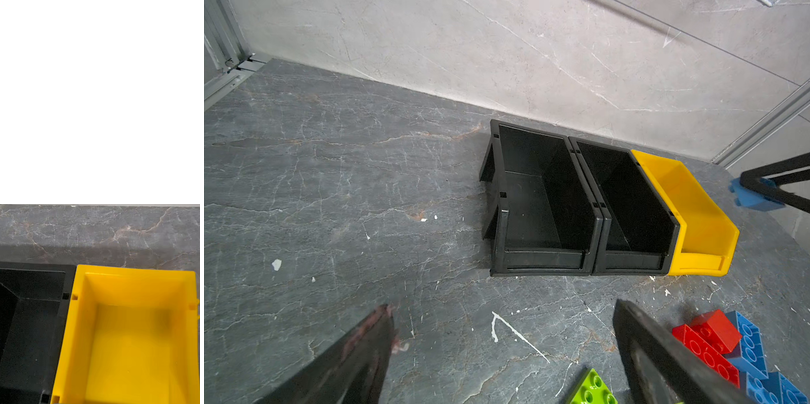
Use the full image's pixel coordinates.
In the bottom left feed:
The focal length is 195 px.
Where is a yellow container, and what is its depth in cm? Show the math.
Position in the image: (190, 330)
Edges: (65, 330), (197, 349)
Size in pixels = sqrt((197 - 65)^2 + (349 - 330)^2) = 133 px
Physical size ≈ 11.8 cm
Distance = focal length * physical size / size in pixels = 195 * 11.8 / 133 = 17.3 cm
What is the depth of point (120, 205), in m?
0.34
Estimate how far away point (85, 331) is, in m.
0.21
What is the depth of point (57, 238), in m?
0.32
